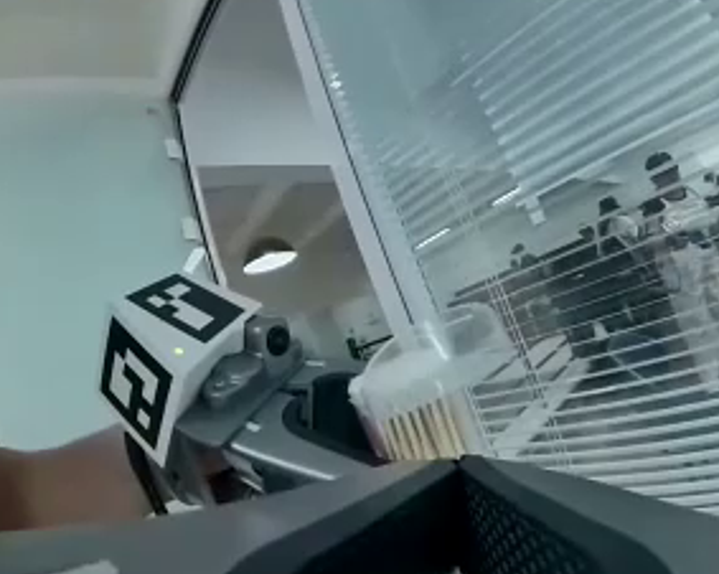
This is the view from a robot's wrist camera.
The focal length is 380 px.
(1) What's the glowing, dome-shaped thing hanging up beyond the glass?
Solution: A pendant lamp
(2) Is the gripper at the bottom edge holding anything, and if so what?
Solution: Nothing visible in its grip
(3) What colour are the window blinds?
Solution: The window blinds are white.
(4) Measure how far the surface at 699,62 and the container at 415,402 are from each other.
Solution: Around 16.8 inches
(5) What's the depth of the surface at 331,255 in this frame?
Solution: Around 152.6 inches
